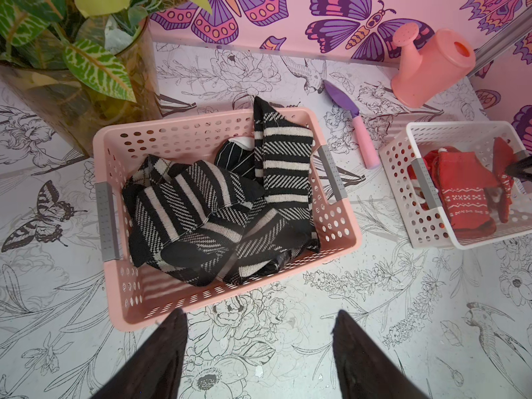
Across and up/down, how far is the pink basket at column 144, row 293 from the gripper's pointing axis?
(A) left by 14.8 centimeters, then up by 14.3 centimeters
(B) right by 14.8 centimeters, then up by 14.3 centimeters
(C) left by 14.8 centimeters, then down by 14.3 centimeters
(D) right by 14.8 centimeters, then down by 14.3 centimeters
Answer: (C) left by 14.8 centimeters, then down by 14.3 centimeters
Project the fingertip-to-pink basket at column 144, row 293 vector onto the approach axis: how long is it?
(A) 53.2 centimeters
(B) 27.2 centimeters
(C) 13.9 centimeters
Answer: (C) 13.9 centimeters
